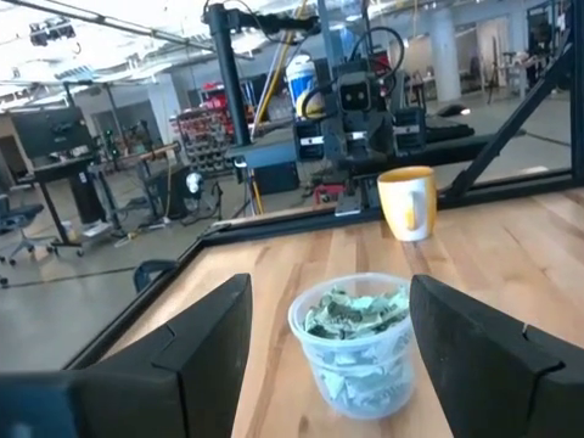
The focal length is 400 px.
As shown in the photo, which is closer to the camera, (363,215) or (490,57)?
(363,215)

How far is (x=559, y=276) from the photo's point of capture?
35.2cm

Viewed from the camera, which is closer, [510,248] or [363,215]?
[510,248]

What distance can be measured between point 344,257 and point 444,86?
2785mm

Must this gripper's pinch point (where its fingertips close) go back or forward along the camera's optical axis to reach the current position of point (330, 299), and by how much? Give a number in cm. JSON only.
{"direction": "forward", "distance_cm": 17.9}

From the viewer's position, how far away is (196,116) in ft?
11.329

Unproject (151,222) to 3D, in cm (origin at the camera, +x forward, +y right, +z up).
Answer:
(349.2, -124.0, -2.8)

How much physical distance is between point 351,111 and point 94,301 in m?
2.345

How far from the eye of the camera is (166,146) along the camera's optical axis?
12.228ft

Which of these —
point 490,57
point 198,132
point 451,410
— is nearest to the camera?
point 451,410

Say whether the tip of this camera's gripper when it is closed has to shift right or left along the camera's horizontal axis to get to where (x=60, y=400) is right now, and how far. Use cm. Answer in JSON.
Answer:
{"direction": "left", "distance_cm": 3.2}

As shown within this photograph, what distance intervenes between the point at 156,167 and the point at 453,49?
106.31 inches

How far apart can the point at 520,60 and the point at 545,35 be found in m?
0.241

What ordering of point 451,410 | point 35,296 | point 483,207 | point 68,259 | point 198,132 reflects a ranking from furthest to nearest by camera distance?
point 198,132
point 68,259
point 35,296
point 483,207
point 451,410

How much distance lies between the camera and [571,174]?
0.536m

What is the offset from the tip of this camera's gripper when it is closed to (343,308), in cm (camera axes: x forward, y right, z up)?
(16.7, 2.5, -4.3)

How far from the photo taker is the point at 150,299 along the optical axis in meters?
0.505

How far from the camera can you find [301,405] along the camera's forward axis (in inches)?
11.48

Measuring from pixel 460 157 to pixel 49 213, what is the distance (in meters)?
4.237

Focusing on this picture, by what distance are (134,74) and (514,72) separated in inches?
131.28

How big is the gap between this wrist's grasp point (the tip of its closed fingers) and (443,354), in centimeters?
3.4

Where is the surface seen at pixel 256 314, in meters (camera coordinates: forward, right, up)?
(0.417, -0.038, -0.101)

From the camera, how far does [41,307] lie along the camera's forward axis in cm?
247.7

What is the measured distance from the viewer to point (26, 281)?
2.955 m

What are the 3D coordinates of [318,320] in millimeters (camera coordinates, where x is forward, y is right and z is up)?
(276, 18, -71)

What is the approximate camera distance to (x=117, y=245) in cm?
320.7

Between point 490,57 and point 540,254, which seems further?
point 490,57
